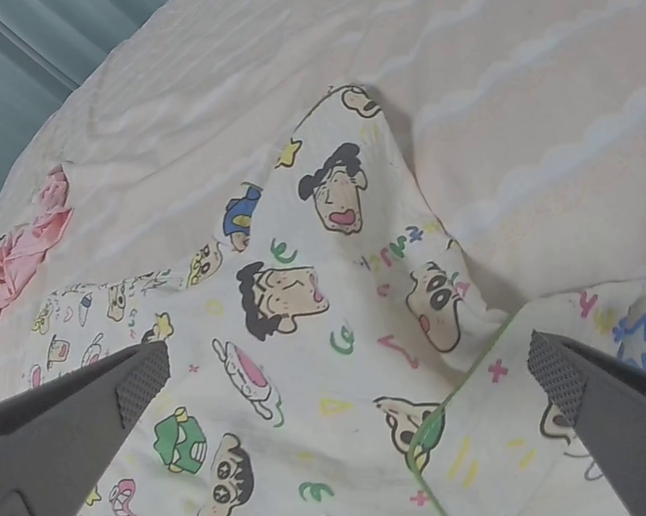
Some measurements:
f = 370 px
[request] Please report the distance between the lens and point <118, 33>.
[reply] Roughly 117.5 centimeters
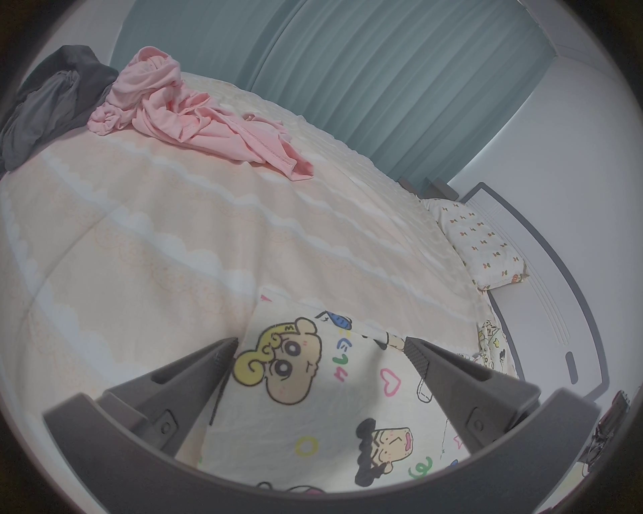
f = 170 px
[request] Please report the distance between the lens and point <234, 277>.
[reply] Roughly 10.1 centimeters
